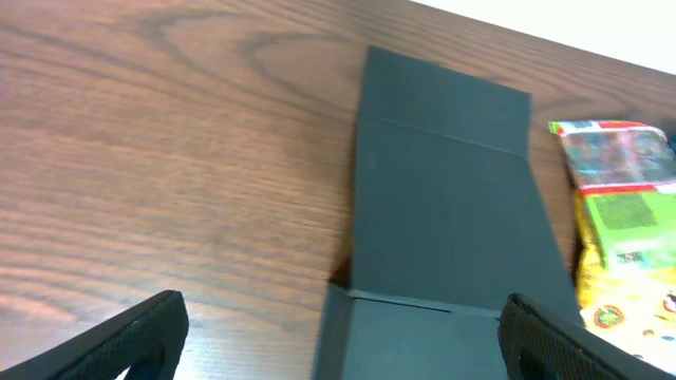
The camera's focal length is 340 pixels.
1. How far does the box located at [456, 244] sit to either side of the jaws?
9.7 cm right
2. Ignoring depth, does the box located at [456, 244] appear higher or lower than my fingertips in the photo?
higher
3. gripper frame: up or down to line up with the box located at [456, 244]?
down
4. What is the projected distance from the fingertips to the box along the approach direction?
16.5 cm
